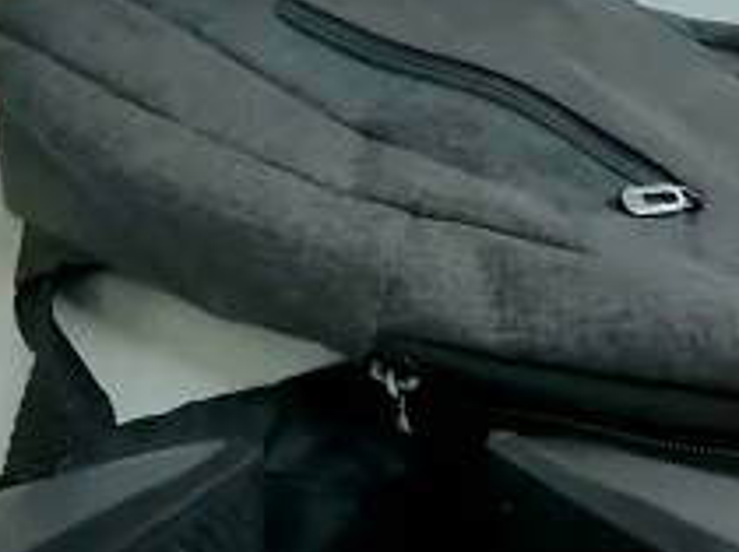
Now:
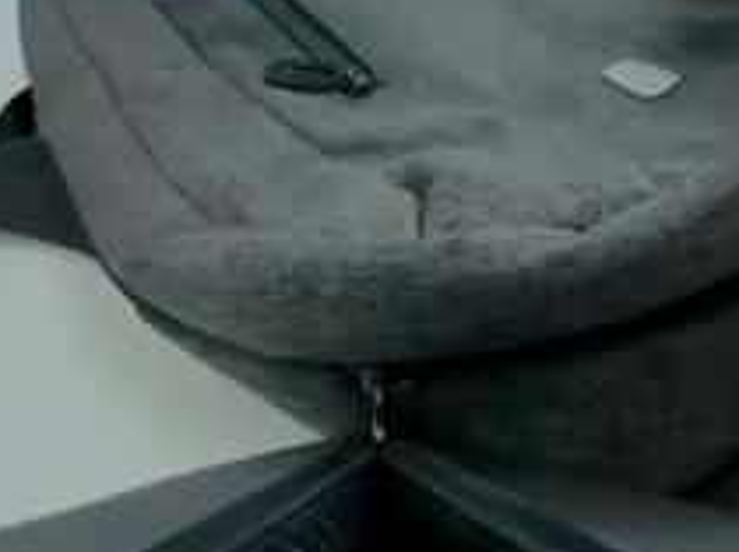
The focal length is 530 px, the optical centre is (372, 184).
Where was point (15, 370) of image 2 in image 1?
hidden
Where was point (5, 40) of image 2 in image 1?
hidden
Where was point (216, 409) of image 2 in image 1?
out of view
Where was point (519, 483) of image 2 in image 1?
on the gripper
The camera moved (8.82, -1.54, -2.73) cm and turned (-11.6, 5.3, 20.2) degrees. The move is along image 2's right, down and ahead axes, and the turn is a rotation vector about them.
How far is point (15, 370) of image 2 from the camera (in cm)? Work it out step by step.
Same point in image 1: hidden, so can't triangulate
Depth ≈ 16.0 cm
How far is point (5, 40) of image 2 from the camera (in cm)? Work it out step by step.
Same point in image 1: hidden, so can't triangulate
Depth ≈ 38.2 cm
